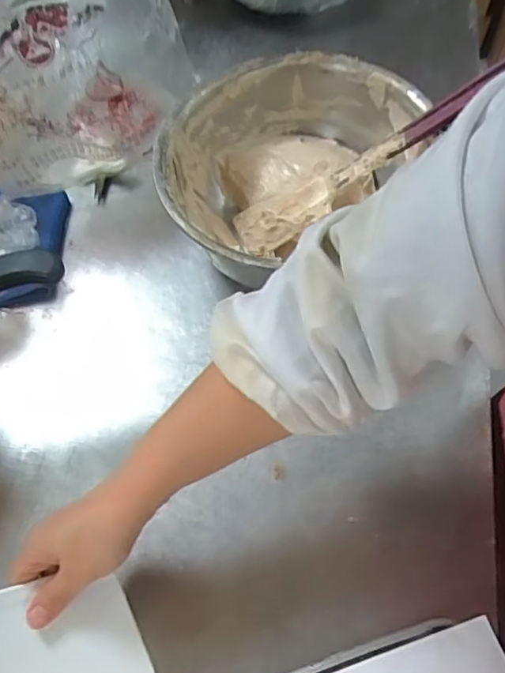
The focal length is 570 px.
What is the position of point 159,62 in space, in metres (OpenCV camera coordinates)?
(-0.098, -0.285, 0.608)

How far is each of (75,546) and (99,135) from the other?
397 mm

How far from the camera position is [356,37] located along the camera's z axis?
0.779 m

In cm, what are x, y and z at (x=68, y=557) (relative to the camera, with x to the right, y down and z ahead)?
(-12.0, 14.5, 36.2)

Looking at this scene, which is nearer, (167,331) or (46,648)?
(46,648)

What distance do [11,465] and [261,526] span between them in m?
0.229

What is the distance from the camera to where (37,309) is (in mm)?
576

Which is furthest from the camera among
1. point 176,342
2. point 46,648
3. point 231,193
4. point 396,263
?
point 231,193

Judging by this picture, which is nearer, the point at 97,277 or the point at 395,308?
the point at 395,308

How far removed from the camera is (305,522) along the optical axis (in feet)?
1.576

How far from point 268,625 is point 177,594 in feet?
0.248

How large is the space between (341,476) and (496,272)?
27.5 cm

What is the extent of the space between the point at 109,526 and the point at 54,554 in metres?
0.041

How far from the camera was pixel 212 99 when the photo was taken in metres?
0.577

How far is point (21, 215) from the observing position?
1.778 feet

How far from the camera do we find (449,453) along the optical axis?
51.1 centimetres

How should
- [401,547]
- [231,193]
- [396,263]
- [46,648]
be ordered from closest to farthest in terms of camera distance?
1. [396,263]
2. [46,648]
3. [401,547]
4. [231,193]

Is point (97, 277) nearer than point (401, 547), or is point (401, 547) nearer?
point (401, 547)

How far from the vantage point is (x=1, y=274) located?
1.335 feet

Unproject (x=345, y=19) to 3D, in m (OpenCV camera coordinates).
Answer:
(0.117, -0.402, 0.760)

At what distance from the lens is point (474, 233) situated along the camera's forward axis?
0.859 ft

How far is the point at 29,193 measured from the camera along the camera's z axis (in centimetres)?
60.1

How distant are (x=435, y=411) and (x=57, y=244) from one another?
1.377 ft
